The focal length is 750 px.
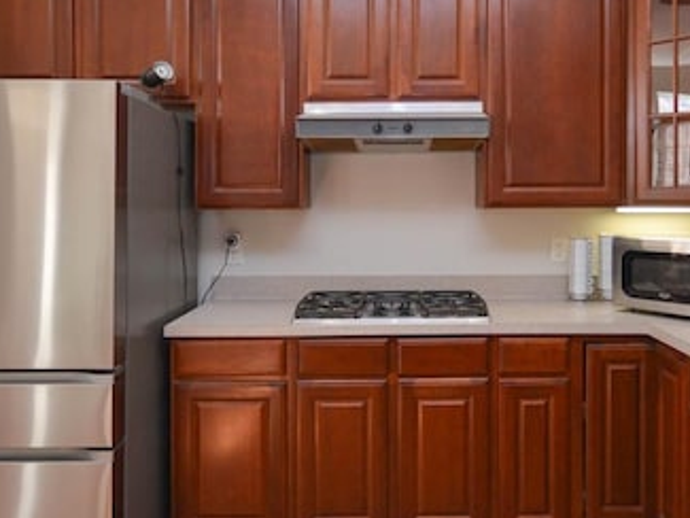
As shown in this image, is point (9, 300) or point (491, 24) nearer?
point (9, 300)

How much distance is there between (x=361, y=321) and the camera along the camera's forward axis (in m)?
2.81

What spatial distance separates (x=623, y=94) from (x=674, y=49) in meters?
0.26

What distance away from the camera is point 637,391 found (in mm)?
2680

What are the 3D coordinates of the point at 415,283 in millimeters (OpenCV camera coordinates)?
(325, 111, 3398)

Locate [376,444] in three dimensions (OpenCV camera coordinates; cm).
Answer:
(12, 69, 278)

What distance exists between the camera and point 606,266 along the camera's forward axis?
3211 millimetres

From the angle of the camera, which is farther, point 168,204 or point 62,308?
point 168,204

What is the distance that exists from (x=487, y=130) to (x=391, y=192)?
725 mm

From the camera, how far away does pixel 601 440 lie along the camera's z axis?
2704 millimetres

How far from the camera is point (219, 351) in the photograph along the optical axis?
2829 mm

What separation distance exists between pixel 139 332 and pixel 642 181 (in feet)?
6.48

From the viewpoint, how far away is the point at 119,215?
8.10 feet

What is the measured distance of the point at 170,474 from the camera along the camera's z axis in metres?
2.89

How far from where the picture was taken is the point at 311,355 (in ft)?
9.17

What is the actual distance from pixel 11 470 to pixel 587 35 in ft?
8.47

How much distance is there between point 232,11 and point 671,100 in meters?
1.76

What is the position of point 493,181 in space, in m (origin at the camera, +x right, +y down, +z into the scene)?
(0.61, -0.32, 3.03)

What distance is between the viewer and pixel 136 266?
2632 millimetres

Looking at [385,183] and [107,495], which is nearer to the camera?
[107,495]

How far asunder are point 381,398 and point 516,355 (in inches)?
20.8
